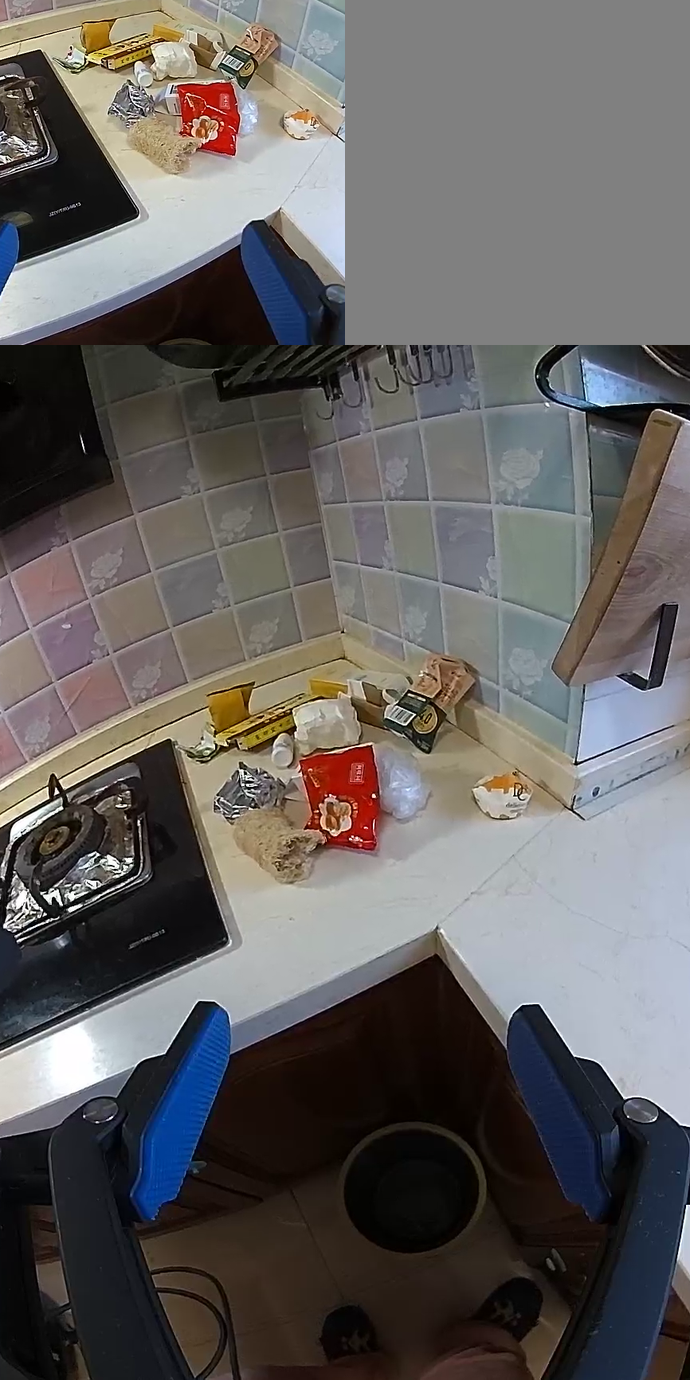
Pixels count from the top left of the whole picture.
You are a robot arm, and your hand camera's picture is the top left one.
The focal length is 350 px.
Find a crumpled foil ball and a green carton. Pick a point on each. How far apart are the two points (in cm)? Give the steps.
Crumpled foil ball: at (130, 105), depth ≈ 47.4 cm
Green carton: at (237, 64), depth ≈ 54.2 cm
Difference across the image ≈ 18.8 cm
Depth difference = 54.2 - 47.4 = 6.8 cm
Total distance = sqrt(difference across the image^2 + depth difference^2) = sqrt(18.8^2 + 6.8^2) = 20.0 cm
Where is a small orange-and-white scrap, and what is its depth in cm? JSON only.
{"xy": [299, 125], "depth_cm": 47.9}
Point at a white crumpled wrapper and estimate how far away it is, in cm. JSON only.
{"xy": [173, 60], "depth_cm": 56.9}
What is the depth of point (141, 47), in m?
0.61
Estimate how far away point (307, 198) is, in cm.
40.1
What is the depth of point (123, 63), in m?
0.60
